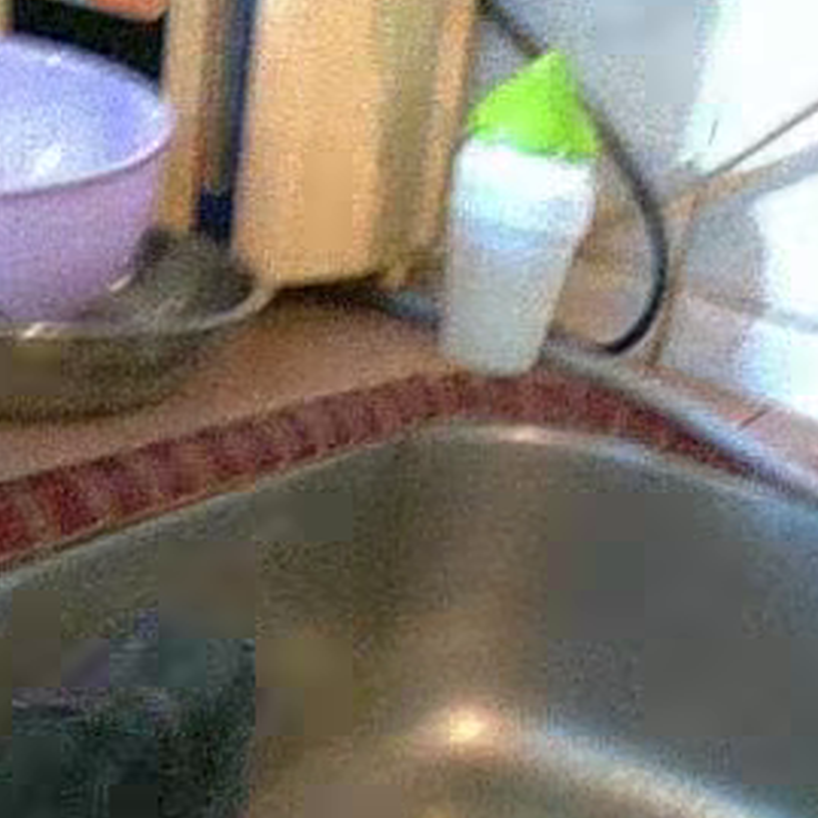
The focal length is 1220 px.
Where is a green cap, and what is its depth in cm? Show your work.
Position in the image: (536, 117)
Edge pixels: (485, 139), (578, 102)
Apparent size = √((578 − 485)² + (139 − 102)²) = 100 px
Physical size ≈ 3.7 cm
Distance = focal length × physical size ÷ apparent size = 1220 × 3.7 ÷ 100 = 45.1 cm
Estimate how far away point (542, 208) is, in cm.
44.2
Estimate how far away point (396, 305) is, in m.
0.52
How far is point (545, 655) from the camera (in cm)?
48.9
